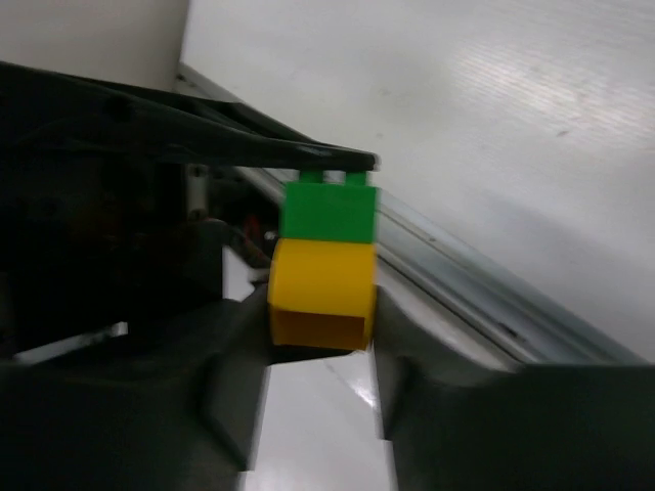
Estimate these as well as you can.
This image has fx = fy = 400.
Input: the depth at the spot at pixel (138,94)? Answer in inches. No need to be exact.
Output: 5 inches
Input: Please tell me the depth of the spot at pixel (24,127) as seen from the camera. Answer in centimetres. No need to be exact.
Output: 11 centimetres
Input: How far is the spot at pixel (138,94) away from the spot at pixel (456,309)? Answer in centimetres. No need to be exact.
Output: 31 centimetres
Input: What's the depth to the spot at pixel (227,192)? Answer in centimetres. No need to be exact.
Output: 50 centimetres
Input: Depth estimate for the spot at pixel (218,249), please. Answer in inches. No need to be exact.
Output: 7 inches
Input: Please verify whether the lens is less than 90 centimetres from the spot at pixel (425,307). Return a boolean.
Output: true
